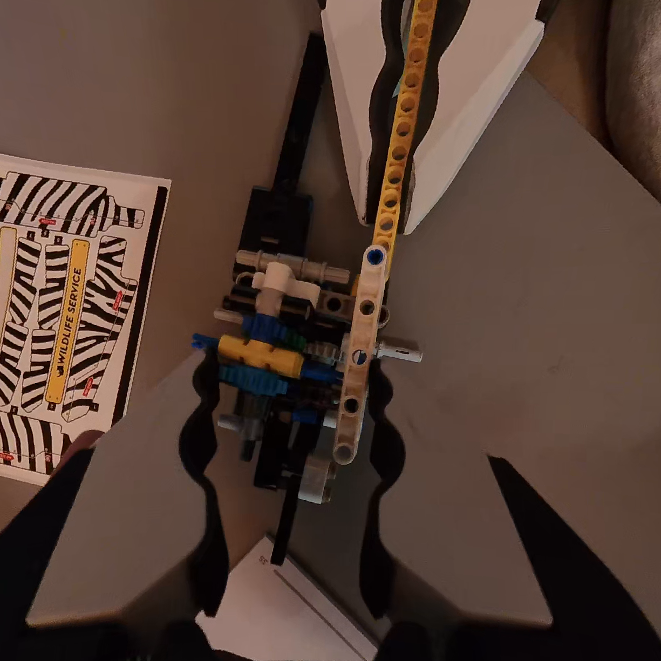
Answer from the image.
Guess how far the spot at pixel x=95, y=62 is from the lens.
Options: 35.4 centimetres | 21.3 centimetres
21.3 centimetres
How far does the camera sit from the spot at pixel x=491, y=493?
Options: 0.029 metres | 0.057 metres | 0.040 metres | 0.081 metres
0.081 metres
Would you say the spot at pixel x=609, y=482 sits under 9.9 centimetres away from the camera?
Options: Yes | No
No
